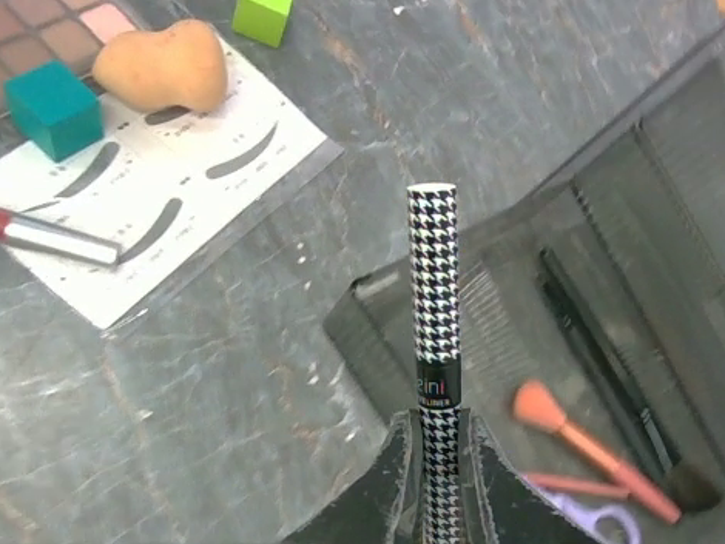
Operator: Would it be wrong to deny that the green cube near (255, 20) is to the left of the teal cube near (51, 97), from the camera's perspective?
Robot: No
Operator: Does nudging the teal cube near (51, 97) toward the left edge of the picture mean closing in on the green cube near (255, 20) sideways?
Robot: No
